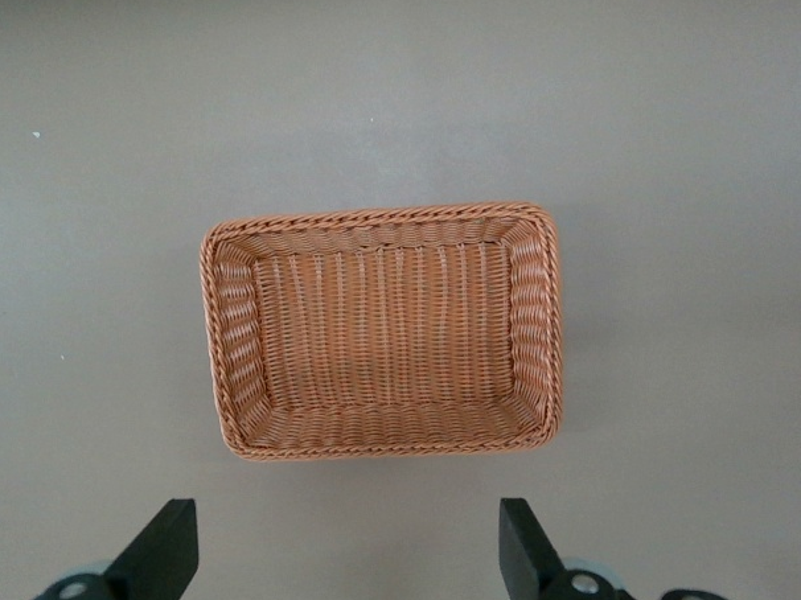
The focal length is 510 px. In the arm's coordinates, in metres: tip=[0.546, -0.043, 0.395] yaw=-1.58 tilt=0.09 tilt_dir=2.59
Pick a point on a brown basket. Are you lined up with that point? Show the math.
Brown basket: at (220, 337)
Going straight down, the gripper lands at: (390, 312)
Offset right in the picture ≈ -0.165 m
Offset up in the picture ≈ -0.014 m
Picture right, in the arm's axes = (cos(yaw), sin(yaw)) = (cos(-1.58), sin(-1.58)) = (-0.009, -1.000)
Picture up, in the arm's axes = (-sin(yaw), cos(yaw)) = (1.000, -0.009)
Move = offset right · picture right + offset up · picture up = -0.165 · (-0.009, -1.000) + (-0.014) · (1.000, -0.009) = (-0.013, 0.165) m
New position = tip + move = (0.546, -0.043) + (-0.013, 0.165) = (0.533, 0.122) m
Length of the move = √((-0.013)² + 0.165²) = 0.166 m
Lined up (within 0.02 m)? 0.166 ≥ 0.02, so no
